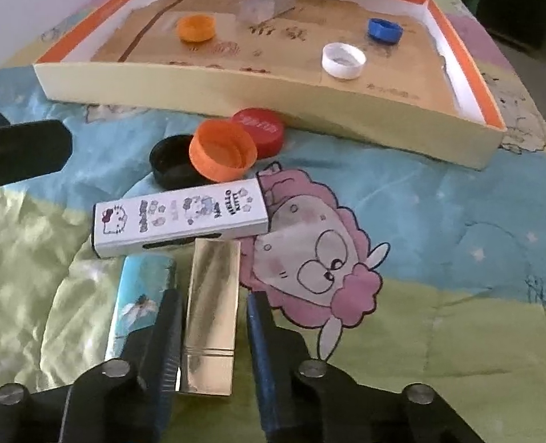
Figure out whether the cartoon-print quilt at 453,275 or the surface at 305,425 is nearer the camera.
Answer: surface at 305,425
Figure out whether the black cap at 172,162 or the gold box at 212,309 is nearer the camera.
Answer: gold box
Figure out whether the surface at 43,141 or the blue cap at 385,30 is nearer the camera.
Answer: surface at 43,141
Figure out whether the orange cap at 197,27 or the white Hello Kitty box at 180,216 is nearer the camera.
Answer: white Hello Kitty box
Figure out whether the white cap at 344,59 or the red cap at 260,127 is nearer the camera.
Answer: red cap
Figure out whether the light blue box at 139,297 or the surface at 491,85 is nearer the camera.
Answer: light blue box at 139,297
